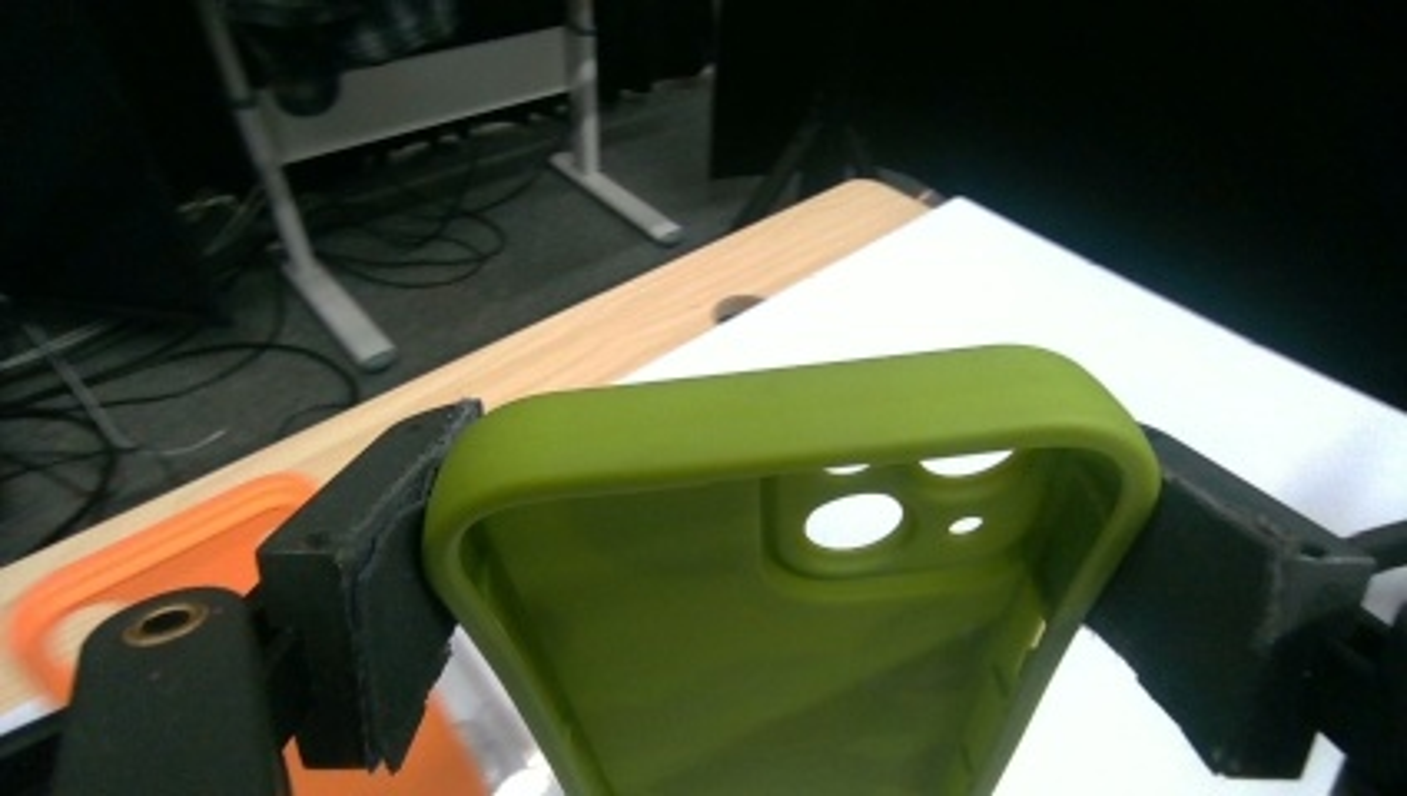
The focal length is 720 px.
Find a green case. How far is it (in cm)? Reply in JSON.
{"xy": [735, 655], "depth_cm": 9.6}
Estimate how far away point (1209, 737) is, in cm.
7.0
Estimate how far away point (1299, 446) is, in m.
0.45
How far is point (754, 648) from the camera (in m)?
0.10
